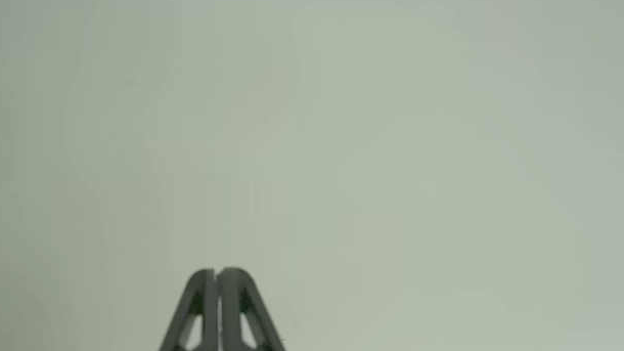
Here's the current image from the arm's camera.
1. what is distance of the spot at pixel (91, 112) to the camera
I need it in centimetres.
59.7 cm
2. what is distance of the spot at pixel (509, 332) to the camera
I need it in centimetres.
84.6 cm
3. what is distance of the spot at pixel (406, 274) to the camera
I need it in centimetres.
77.0 cm
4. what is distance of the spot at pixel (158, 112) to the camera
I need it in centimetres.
61.1 cm
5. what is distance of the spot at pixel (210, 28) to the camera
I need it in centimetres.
58.3 cm
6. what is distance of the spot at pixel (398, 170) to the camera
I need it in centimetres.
69.6 cm
